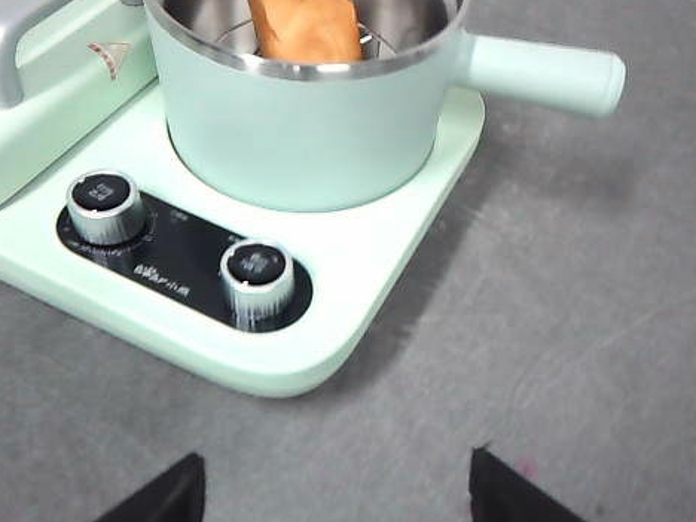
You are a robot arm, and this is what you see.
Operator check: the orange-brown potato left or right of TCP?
left
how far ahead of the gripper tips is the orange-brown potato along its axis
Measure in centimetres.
24.7 cm
